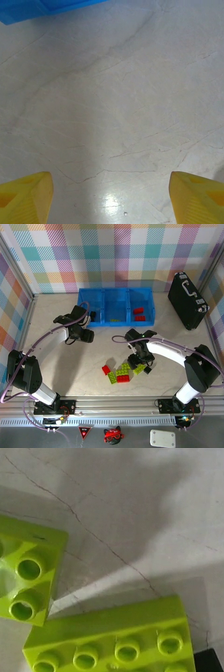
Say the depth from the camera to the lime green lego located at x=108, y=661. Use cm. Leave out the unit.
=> 12.0
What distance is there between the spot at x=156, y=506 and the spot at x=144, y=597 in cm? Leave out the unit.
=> 3.8
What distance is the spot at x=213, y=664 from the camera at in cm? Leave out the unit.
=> 13.0
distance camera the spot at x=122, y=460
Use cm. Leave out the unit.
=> 11.2
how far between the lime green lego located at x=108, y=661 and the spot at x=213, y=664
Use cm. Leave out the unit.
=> 4.6
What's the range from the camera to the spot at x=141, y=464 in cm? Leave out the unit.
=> 11.2
